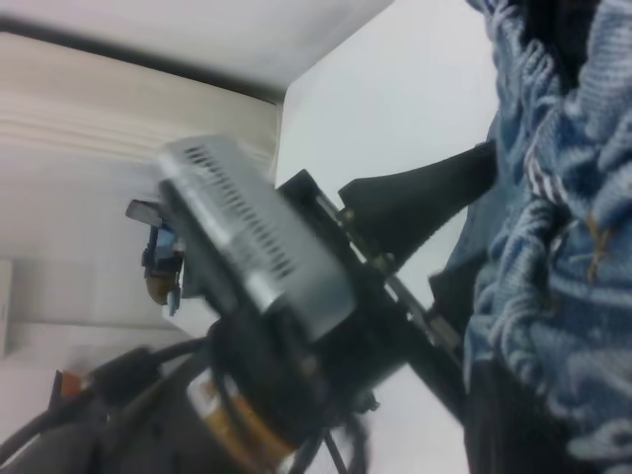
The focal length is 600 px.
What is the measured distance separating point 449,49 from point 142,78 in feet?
2.003

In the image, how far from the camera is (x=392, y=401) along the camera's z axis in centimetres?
58.9

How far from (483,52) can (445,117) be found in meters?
0.066

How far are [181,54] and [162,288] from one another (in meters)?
2.129

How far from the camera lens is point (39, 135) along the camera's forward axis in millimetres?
986

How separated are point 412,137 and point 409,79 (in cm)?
6.5

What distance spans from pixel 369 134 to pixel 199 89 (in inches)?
18.20

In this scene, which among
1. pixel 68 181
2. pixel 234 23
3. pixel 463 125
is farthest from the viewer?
pixel 68 181

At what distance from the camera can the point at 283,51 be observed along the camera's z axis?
946 mm

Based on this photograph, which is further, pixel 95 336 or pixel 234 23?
pixel 95 336

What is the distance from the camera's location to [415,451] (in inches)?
21.37

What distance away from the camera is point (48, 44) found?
93.9 cm

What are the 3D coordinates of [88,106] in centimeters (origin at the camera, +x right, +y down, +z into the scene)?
(-34.9, -21.4, 95.0)

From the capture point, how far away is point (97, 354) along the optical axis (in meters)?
3.543

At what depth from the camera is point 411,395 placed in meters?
0.558

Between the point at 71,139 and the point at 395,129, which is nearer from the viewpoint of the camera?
the point at 395,129

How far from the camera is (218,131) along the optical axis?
1.063 meters

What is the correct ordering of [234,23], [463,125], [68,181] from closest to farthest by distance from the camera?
1. [463,125]
2. [234,23]
3. [68,181]

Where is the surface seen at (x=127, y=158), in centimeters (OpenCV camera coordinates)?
(-32.7, -15.0, 107.9)

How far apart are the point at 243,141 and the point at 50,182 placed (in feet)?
7.279

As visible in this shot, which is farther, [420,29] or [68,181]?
[68,181]

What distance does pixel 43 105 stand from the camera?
36.56 inches

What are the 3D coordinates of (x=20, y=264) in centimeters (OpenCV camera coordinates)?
(-155.0, 11.6, 323.3)
